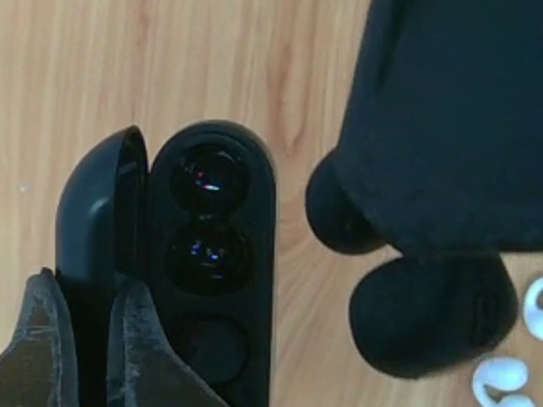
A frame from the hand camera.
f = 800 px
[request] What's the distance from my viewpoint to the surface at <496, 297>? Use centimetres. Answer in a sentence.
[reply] Seen from the camera, the surface at <496, 297> lies at a depth of 8.1 centimetres.
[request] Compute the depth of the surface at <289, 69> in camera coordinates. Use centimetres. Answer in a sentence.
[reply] Measured from the camera, the surface at <289, 69> is 37.9 centimetres away.
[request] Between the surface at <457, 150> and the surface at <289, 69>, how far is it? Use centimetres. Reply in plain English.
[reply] Straight-line distance, the surface at <289, 69> to the surface at <457, 150>: 31.9 centimetres.
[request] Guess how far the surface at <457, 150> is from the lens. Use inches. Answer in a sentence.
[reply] Relative to the camera, the surface at <457, 150> sits at a depth of 2.6 inches.
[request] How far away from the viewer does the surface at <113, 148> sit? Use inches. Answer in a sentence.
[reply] The surface at <113, 148> sits 5.3 inches from the camera.
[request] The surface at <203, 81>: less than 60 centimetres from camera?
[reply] yes
